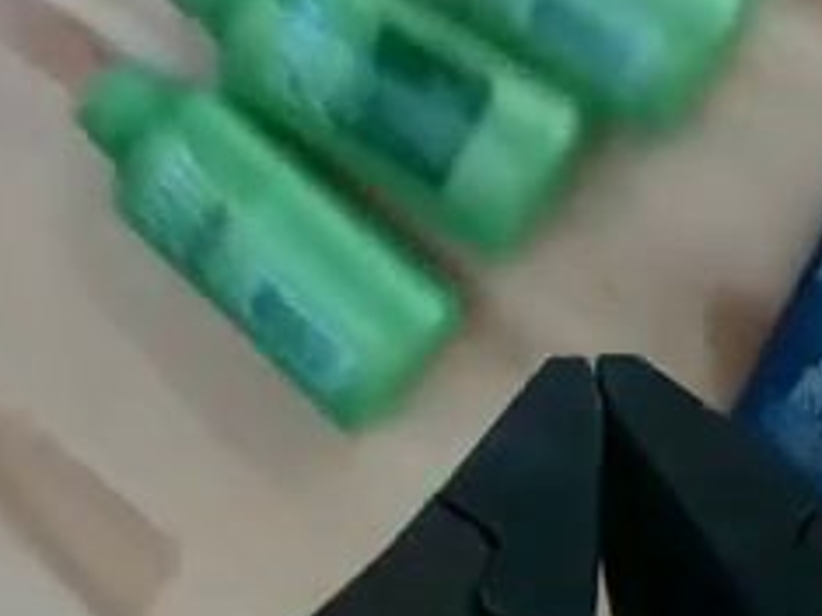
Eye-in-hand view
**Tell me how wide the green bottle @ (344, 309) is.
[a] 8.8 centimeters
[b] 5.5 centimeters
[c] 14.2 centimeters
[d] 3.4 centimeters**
d

